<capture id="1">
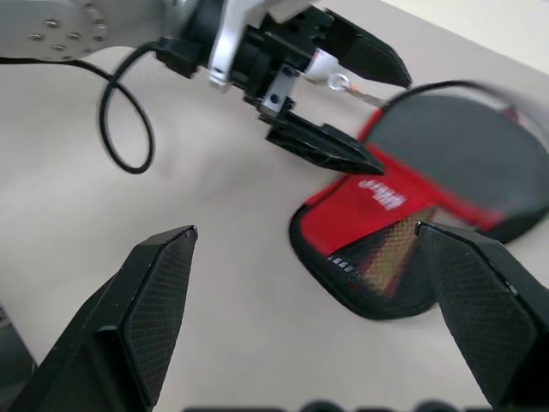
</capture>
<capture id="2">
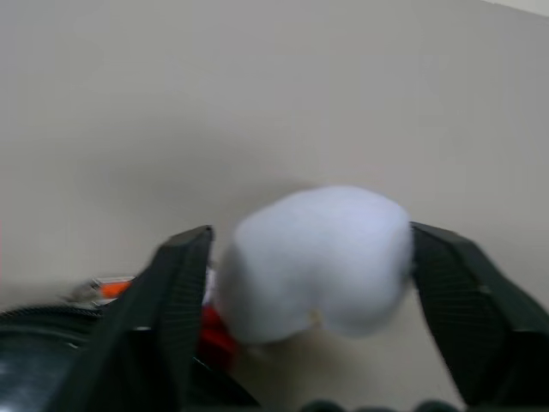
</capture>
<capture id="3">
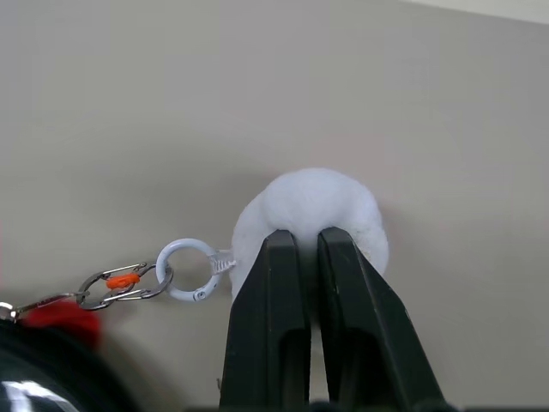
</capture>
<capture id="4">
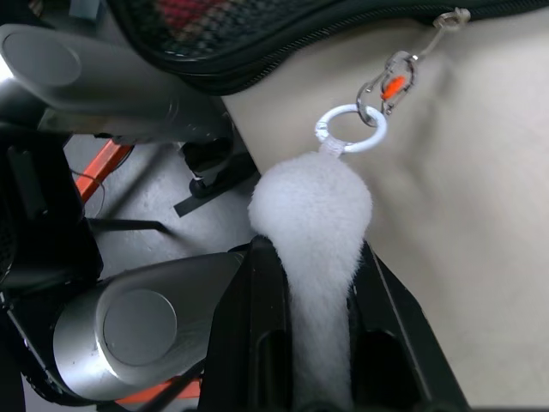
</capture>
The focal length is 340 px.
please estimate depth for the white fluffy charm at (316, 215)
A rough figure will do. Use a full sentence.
The z-distance from the camera to the white fluffy charm at (316, 215) is 7 cm.

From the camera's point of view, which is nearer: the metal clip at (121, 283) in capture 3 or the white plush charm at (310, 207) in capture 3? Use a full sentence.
Comparing the metal clip at (121, 283) in capture 3 and the white plush charm at (310, 207) in capture 3, the smaller distance from the camera belongs to the white plush charm.

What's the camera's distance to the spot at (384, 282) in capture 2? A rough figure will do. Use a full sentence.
Relative to the camera, the spot at (384, 282) in capture 2 sits at a depth of 9 cm.

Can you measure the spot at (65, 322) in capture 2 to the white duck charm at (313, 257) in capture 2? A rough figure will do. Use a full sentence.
The real-world distance between the spot at (65, 322) in capture 2 and the white duck charm at (313, 257) in capture 2 is approximately 8 cm.

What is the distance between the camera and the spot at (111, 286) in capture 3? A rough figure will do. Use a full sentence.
The distance from the camera to the spot at (111, 286) in capture 3 is 13 cm.

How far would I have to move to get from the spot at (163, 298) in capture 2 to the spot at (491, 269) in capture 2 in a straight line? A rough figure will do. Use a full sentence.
The 3D distance between the spot at (163, 298) in capture 2 and the spot at (491, 269) in capture 2 comes to 7 cm.

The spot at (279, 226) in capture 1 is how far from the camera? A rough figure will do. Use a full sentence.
Looking through the camera, the spot at (279, 226) in capture 1 is about 28 cm away.

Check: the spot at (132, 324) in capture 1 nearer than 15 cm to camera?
yes

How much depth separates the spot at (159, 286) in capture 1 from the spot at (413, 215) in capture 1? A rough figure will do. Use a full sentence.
Behind the spot at (159, 286) in capture 1, at a greater camera distance, sits the spot at (413, 215) in capture 1, by 20 cm.

